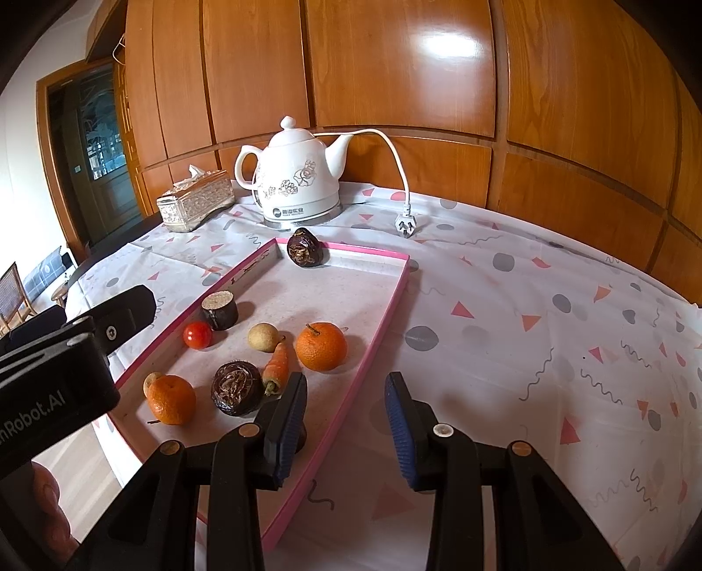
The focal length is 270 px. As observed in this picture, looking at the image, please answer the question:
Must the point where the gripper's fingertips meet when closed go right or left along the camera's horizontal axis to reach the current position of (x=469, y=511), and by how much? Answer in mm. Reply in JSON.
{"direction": "right", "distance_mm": 27}

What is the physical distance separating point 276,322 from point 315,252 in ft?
0.329

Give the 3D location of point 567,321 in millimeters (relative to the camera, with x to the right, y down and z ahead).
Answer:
(267, 17, 242)

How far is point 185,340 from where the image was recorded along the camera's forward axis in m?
0.226

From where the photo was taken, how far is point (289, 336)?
0.807ft

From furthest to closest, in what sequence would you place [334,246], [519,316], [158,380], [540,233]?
[540,233] > [334,246] > [519,316] > [158,380]

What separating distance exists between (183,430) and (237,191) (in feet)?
2.142

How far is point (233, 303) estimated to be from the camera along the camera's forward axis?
0.258 meters

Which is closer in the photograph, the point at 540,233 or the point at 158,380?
the point at 158,380

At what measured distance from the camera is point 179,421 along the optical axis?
16.0 centimetres

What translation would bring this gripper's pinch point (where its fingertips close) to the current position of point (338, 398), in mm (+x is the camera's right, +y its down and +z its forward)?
(-6, 31, 63)

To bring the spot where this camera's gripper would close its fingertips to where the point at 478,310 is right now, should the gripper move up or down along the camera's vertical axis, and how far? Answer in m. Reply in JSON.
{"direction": "up", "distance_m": 0.033}

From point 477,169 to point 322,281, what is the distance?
13.61 inches

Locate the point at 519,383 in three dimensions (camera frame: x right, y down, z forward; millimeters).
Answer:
(151, 66, 191)

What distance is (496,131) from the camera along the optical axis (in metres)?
0.334

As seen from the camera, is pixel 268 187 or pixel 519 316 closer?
pixel 519 316

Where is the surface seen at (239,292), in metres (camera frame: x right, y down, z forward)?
(-0.126, -0.017, 0.306)

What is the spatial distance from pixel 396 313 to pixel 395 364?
2.45 inches

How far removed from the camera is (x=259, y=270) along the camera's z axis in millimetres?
334

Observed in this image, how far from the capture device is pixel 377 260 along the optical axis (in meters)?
0.305

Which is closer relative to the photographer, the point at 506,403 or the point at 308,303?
the point at 506,403

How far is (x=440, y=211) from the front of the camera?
43.3cm

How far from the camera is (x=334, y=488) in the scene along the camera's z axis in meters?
0.142

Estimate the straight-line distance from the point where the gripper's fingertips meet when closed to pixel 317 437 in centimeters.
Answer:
6.8

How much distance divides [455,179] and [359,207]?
19.2 cm

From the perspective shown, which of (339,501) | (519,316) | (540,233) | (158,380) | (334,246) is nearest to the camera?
(339,501)

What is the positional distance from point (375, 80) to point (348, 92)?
6.4 cm
